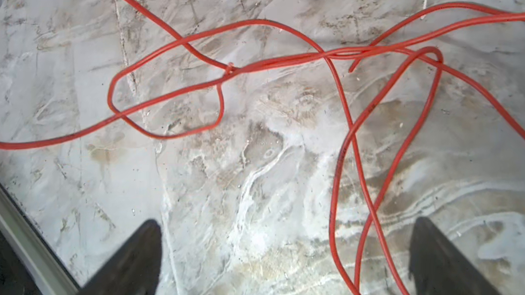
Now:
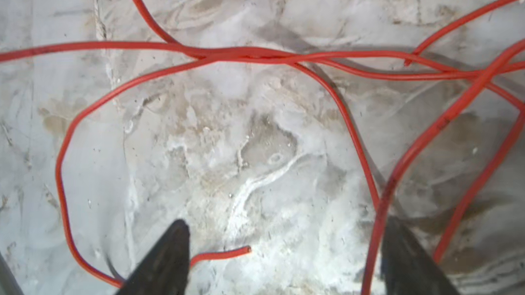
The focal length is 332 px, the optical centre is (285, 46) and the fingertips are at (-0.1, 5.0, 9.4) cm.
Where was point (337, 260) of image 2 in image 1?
[317, 219]
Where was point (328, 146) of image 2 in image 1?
[305, 138]
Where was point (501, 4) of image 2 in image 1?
[409, 21]
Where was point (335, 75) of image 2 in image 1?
[305, 86]
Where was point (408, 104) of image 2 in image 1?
[356, 100]
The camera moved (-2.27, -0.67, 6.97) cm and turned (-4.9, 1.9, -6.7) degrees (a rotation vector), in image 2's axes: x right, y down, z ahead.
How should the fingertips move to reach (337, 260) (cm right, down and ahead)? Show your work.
In image 1: (317, 219)
Lens distortion: small
Without the rotation = (317, 219) rotated by (4.9, -1.9, 6.7) degrees = (287, 186)
Parallax in y = 186 - 260 = -74 px
Pixels from centre = 186 - 46 = 140 px
Depth = (focal length * move down - pixels from centre * move ahead) / parallax = (332 * (-0.67) - 140 * 6.97) / (-74) = (-222.44 - 975.8) / (-74) = -1198.24 / (-74) = 16.2 cm
Right of the camera ≈ 2.6 cm
Down from the camera ≈ 9.8 cm
Offset = (right, down, depth) - fingertips = (2.6, 9.8, 16.2) - (-0.1, 5.0, 9.4) = (2.7, 4.8, 6.8) cm
Between the fingers? no
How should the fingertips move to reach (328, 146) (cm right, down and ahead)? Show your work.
In image 1: (305, 138)
Lens distortion: small
Without the rotation = (305, 138) rotated by (4.9, -1.9, 6.7) degrees = (285, 109)
Parallax in x = 285 - 328 = -43 px
Pixels from centre = 285 - 285 = 0 px
Depth = (focal length * move right - pixels from centre * move ahead) / parallax = (332 * (-2.27) - 0 * 6.97) / (-43) = (-753.64 - 0) / (-43) = -753.64 / (-43) = 17.5 cm
Right of the camera ≈ 2.3 cm
Down from the camera ≈ 4.9 cm
Offset = (right, down, depth) - fingertips = (2.3, 4.9, 17.5) - (-0.1, 5.0, 9.4) = (2.4, -0.1, 8.1) cm
Between the fingers? no
